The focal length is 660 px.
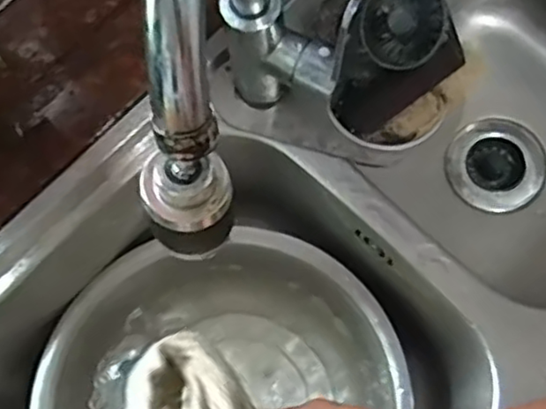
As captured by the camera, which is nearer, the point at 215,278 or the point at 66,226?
the point at 66,226

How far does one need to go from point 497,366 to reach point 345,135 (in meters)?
0.23

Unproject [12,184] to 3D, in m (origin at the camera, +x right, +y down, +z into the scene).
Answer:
(-0.214, -0.013, 0.567)

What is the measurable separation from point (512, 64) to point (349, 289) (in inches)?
13.19

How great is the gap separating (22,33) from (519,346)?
45.4 centimetres

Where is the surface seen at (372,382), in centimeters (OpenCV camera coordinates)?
(10.0, 17.9, 63.4)

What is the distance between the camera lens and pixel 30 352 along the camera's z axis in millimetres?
597

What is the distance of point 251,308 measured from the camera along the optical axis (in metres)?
0.69

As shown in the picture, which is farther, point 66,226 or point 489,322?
point 66,226

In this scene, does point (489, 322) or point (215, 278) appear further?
point (215, 278)

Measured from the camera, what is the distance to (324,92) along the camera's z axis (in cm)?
50.2

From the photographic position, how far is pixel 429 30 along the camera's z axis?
1.652 ft

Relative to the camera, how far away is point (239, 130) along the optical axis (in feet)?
1.86

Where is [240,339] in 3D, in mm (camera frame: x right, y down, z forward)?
(-34, 147, 694)

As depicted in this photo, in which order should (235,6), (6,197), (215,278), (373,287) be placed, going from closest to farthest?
(235,6) < (6,197) < (373,287) < (215,278)

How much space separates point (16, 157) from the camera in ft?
1.86

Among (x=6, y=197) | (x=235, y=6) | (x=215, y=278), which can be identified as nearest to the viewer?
(x=235, y=6)

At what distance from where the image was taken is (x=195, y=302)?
0.69 meters

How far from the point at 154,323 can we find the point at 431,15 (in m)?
0.39

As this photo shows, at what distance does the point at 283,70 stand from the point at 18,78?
212 mm

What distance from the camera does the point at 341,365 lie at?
26.12 inches

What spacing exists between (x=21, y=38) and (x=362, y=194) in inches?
11.47

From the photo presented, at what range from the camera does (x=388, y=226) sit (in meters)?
0.54
